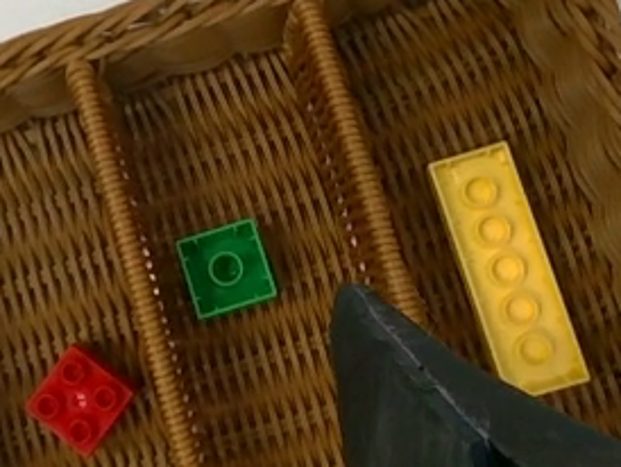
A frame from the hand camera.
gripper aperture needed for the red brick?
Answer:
0.033 meters
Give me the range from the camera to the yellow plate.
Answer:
0.340 meters
